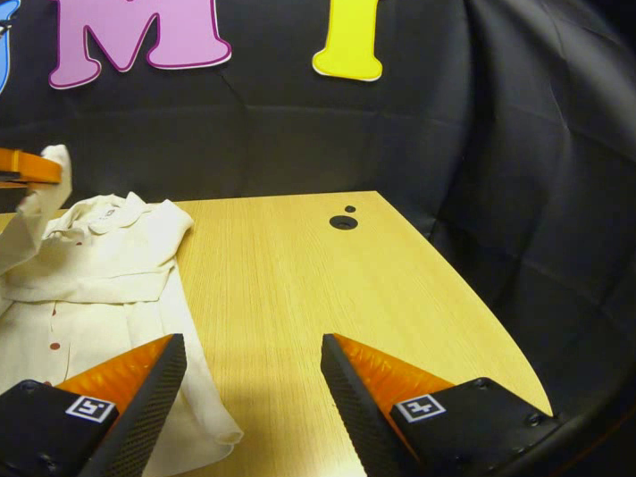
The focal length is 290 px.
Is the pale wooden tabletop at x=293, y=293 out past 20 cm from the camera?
yes
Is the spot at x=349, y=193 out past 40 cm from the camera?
yes
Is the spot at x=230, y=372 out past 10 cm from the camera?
yes
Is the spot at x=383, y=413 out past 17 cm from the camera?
no
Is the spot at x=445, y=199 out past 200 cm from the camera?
no
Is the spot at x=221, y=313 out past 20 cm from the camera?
yes
